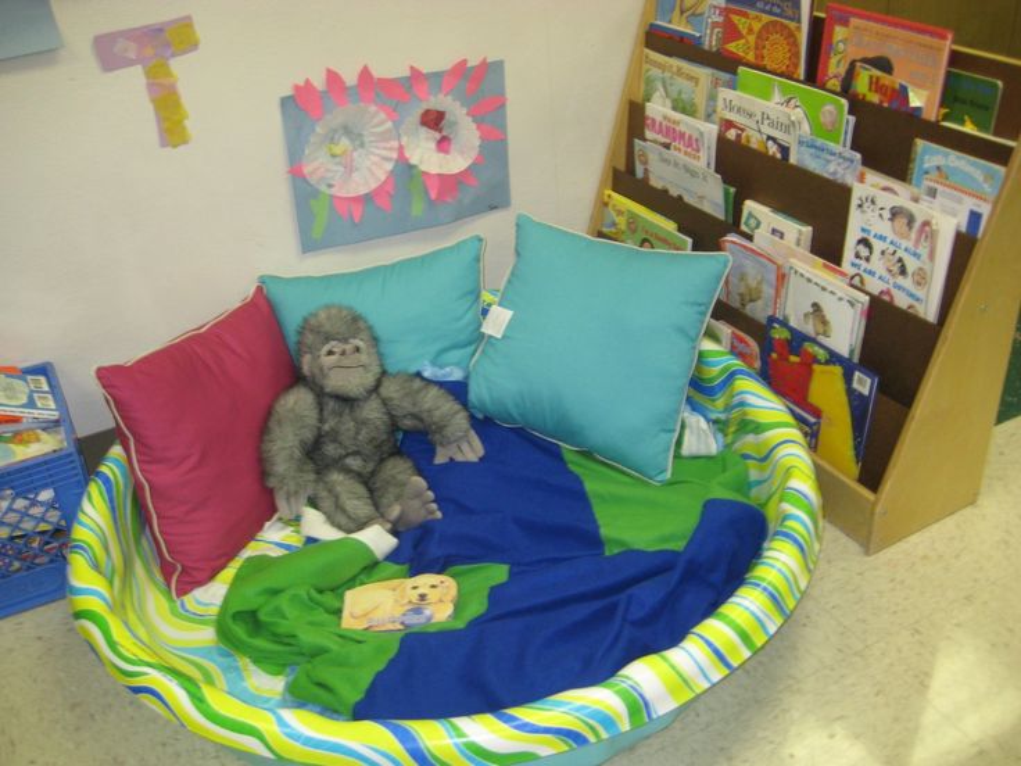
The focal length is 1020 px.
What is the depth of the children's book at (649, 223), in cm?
210.0
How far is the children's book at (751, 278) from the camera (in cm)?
183.7
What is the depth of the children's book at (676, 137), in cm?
194.4
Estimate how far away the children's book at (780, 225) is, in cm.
177.1
